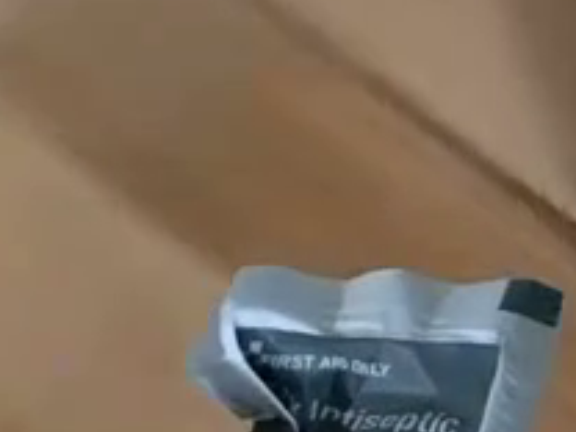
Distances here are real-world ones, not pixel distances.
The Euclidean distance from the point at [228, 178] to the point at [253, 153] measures 0.006 meters.
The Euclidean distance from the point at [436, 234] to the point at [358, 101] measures 0.025 meters.
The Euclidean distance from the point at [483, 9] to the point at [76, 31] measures 0.064 meters.
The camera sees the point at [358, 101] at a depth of 0.147 meters.
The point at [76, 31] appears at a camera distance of 0.146 meters.
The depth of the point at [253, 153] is 0.148 meters.
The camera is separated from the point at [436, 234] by 0.149 meters.
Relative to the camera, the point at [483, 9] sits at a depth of 0.146 meters.
